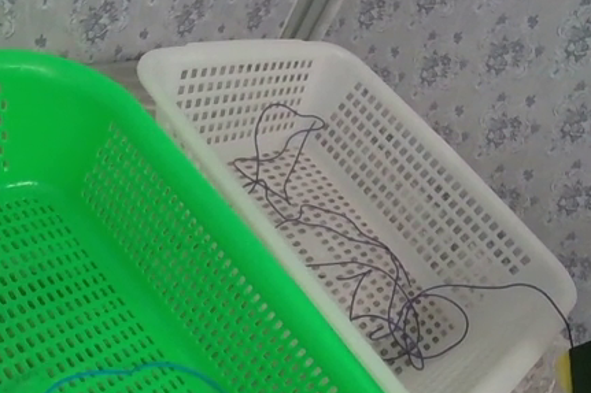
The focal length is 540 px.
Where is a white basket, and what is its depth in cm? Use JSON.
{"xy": [379, 167], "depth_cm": 56.0}
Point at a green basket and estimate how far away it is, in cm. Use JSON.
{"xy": [43, 241], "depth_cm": 37.7}
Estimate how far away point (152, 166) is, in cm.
35.8
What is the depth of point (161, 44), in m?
0.611
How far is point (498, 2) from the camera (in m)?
0.602
